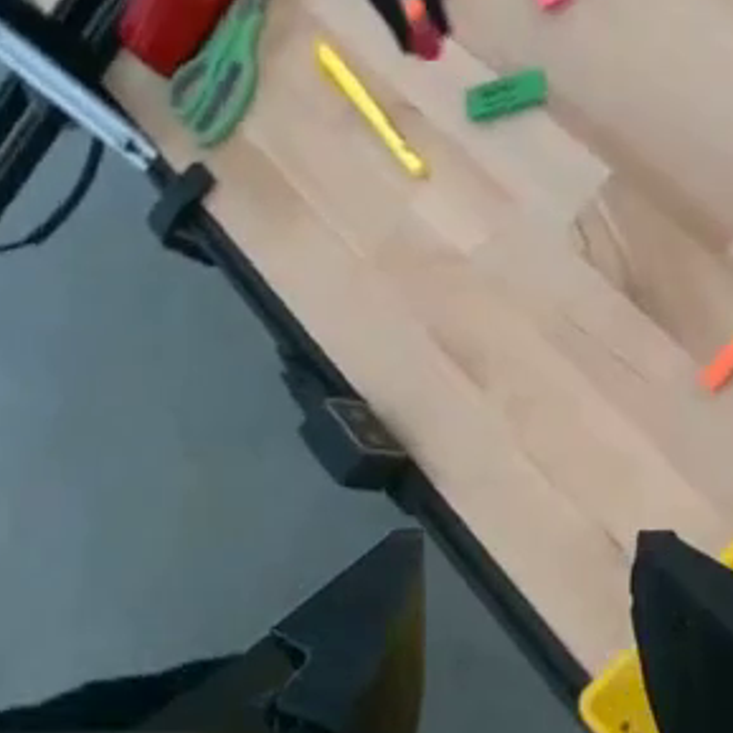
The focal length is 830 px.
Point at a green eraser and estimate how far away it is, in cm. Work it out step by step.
Position in the image: (508, 95)
Edges: (468, 107), (546, 84)
Span in the image = √((546 - 468)² + (107 - 84)²) = 81 px
Actual span ≈ 4.8 cm
Distance = focal length × actual span / span in the image = 830 × 4.8 / 81 = 49.2 cm
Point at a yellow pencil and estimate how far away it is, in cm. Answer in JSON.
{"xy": [729, 361], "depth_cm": 40.3}
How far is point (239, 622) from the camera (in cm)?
154.1
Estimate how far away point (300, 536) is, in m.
1.512
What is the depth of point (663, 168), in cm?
44.1
